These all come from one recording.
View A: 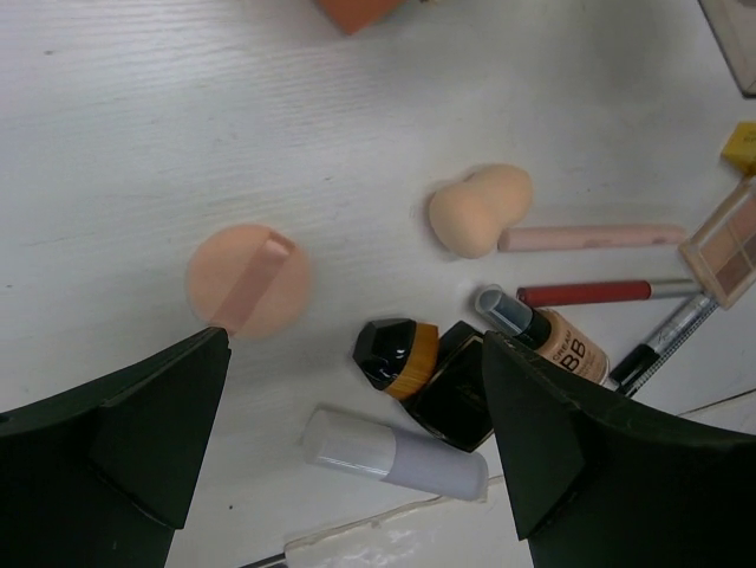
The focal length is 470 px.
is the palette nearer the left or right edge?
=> right
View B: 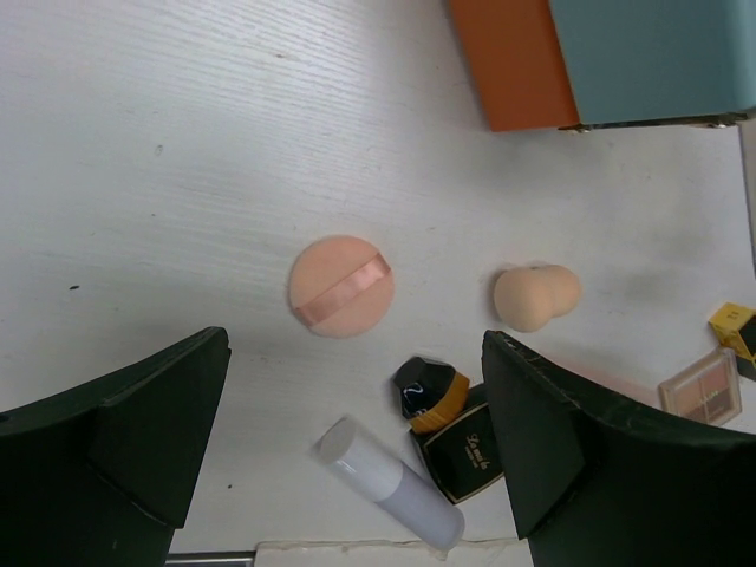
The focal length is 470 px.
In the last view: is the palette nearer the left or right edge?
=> right
